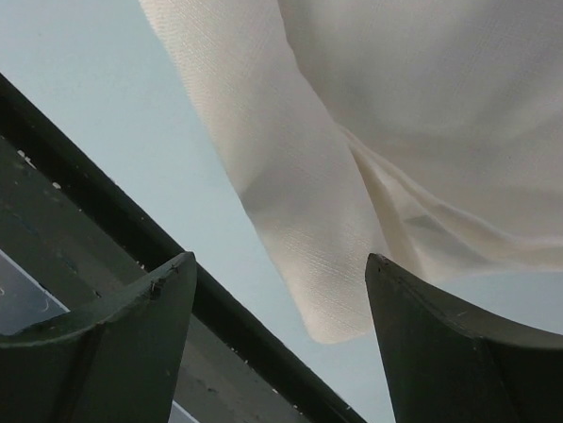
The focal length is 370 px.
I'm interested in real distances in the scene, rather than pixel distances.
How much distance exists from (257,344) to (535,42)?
227mm

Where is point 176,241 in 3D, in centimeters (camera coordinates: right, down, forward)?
(-6.6, 1.9, 23.3)

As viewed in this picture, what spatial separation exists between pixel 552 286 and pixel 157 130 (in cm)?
20.0

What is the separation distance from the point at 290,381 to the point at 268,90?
0.697ft

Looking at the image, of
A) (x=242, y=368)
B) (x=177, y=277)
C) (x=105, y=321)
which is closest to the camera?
(x=105, y=321)

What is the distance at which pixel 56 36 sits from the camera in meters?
0.188

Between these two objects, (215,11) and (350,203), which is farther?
(350,203)

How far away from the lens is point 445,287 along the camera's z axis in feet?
0.573

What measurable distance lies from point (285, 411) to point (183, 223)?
17.0cm

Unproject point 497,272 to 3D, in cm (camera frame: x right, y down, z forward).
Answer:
(9.6, 2.7, 16.1)

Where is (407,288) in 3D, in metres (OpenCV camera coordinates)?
(0.035, 0.022, 0.102)

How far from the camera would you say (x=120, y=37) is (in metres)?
0.175

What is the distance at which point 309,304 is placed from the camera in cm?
16.7

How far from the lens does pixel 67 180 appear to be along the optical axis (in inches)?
9.64

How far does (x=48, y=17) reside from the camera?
7.25 inches

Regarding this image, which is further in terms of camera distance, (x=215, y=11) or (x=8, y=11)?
(x=8, y=11)

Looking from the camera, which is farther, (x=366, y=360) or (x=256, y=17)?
(x=366, y=360)

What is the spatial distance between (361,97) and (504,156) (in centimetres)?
5.8

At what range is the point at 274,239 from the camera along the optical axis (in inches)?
6.25

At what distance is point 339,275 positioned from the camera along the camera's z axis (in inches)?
6.19

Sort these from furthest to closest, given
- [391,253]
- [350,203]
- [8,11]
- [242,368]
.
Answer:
[242,368]
[8,11]
[391,253]
[350,203]

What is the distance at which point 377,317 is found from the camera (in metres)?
0.131

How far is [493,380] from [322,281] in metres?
0.103
